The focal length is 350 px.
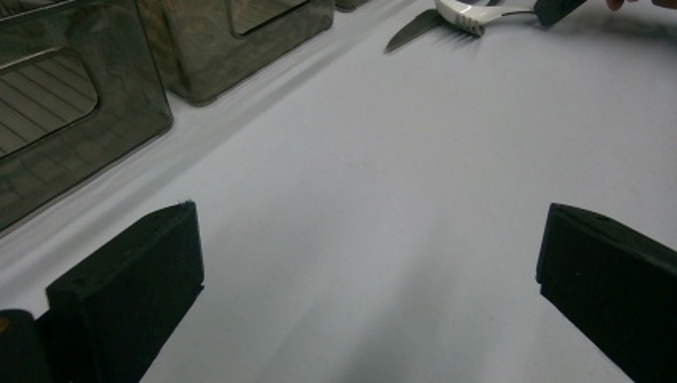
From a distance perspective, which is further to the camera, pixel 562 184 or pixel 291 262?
pixel 562 184

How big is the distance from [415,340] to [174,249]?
101 millimetres

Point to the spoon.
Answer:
(462,11)

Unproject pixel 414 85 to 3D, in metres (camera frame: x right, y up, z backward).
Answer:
(0.055, 0.076, -0.247)

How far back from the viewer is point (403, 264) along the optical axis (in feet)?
0.51

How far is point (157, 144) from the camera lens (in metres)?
0.19

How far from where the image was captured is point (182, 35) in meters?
0.18

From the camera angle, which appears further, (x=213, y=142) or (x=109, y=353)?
(x=213, y=142)

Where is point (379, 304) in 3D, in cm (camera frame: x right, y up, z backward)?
(1.8, -4.7, -14.3)

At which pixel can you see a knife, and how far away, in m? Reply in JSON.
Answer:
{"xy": [411, 31], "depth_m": 0.296}

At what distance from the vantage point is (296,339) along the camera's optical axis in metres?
0.13

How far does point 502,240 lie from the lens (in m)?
0.17

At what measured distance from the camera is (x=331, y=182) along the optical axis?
18.3 cm

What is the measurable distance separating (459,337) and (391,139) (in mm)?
116

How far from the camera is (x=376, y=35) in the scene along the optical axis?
288 millimetres

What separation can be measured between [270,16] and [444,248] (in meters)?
0.18

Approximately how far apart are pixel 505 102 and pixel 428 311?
17.0 centimetres

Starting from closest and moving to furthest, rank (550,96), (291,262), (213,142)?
(291,262), (213,142), (550,96)

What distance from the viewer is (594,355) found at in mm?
137
